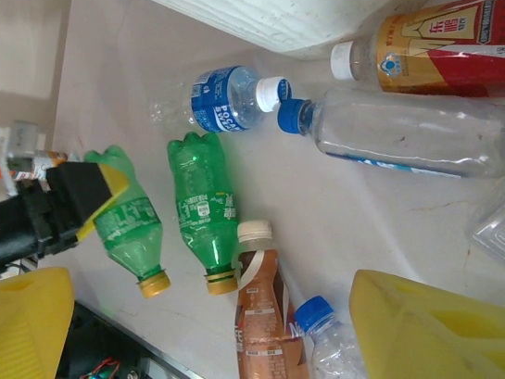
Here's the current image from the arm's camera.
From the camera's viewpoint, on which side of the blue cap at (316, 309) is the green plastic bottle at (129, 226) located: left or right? left
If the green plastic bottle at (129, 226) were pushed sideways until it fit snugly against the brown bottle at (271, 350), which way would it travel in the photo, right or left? right
